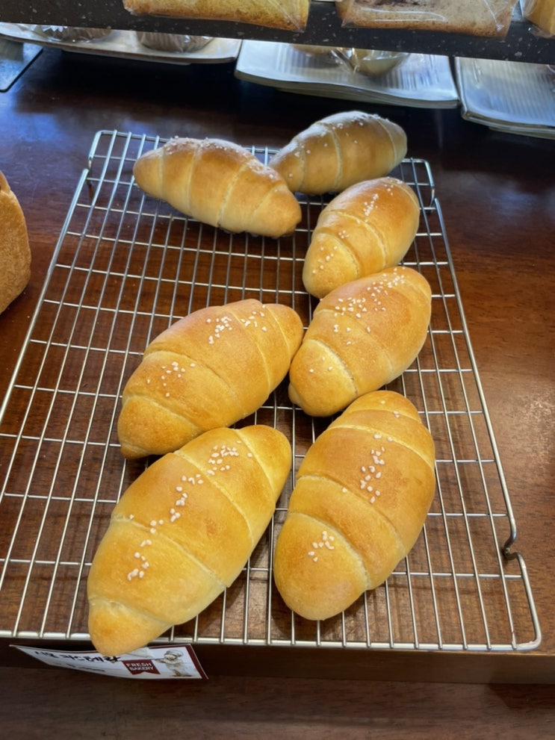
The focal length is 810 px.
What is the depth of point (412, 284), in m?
0.486
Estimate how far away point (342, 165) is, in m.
0.569
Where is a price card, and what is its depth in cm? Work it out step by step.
Pixel: (126, 661)
Opposite edges: (13, 647), (201, 666)
Size in the image = √((201 − 13)² + (666 − 647)²) = 189 px
True size ≈ 9.1 cm
Depth = focal length × true size ÷ size in the image = 810 × 9.1 ÷ 189 = 39.0 cm
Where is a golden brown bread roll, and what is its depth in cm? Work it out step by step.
Pixel: (184, 535)
Opposite edges: (94, 644), (271, 429)
Size in the image = √((271 − 94)² + (644 − 429)²) = 278 px
True size ≈ 13.0 cm
Depth = focal length × true size ÷ size in the image = 810 × 13.0 ÷ 278 = 37.9 cm
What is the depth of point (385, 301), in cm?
47.0
